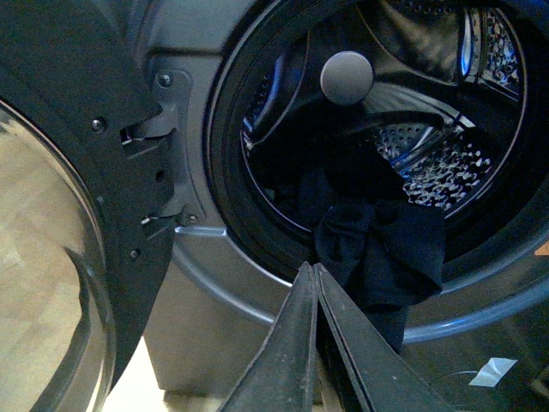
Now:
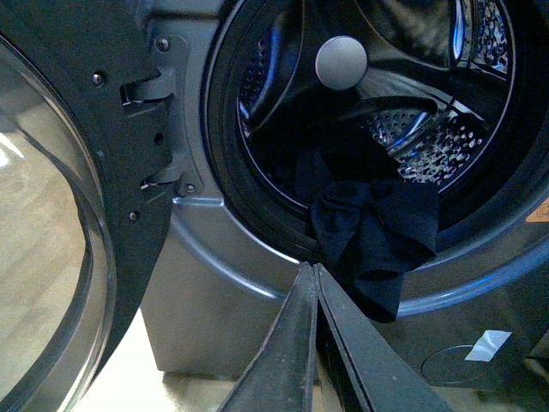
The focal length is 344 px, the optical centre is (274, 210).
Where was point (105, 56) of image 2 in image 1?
[104, 101]
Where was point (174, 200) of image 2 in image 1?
[176, 230]
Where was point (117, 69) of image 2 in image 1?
[118, 113]
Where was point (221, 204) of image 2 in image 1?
[223, 234]
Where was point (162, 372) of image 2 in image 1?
[163, 391]
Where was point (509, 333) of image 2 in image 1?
[514, 361]
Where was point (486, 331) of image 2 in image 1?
[491, 359]
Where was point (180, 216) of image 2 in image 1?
[182, 245]
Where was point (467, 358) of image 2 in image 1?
[471, 383]
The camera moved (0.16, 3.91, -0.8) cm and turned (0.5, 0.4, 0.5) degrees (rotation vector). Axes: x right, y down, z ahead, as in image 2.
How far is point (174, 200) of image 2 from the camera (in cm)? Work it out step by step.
Match in image 1: (176, 230)
Lens distortion: small
With the camera's turn undone = (176, 230) rotated by (-0.5, -0.4, -0.5) degrees = (174, 234)
Shift in y = 234 - 200 = 34 px
Pixels from centre = 234 - 210 = 24 px
Depth = (focal length * move down - pixels from centre * move ahead) / shift = (344 * 3.91 - 24 * (-0.8)) / 34 = (1345.04 - (-19.2)) / 34 = 1364.24 / 34 = 40.1 cm
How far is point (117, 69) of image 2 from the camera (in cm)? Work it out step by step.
Match in image 1: (118, 113)
Lens distortion: small
With the camera's turn undone = (118, 113) rotated by (-0.5, -0.4, -0.5) degrees = (115, 117)
Shift in y = 117 - 69 = 48 px
Pixels from centre = 117 - 210 = -93 px
Depth = (focal length * move down - pixels from centre * move ahead) / shift = (344 * 3.91 - (-93) * (-0.8)) / 48 = (1345.04 - 74.4) / 48 = 1270.64 / 48 = 26.5 cm
